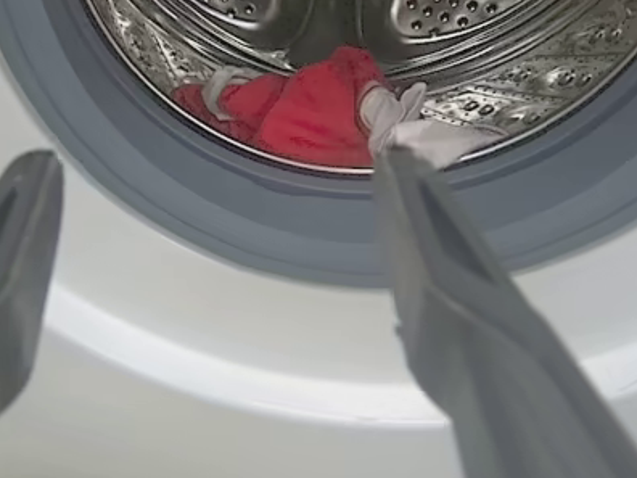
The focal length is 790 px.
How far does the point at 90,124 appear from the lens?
362mm

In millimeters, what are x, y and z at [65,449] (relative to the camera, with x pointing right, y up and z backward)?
(-155, -128, -490)

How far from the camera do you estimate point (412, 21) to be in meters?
0.713

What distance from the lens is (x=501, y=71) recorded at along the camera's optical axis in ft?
2.311

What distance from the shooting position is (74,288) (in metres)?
0.428

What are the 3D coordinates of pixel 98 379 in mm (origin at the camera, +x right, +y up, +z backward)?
(-122, -78, -445)

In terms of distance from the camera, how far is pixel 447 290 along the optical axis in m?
0.084

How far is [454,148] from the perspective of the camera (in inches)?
17.93

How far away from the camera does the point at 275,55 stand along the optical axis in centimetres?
74.2

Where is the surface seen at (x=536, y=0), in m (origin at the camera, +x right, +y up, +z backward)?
(0.192, 0.211, -0.704)

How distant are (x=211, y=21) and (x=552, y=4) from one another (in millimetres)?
307

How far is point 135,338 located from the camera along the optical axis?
0.441 metres

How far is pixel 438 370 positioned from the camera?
8.6 cm

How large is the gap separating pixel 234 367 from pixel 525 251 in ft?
0.558

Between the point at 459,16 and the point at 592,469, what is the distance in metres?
0.689
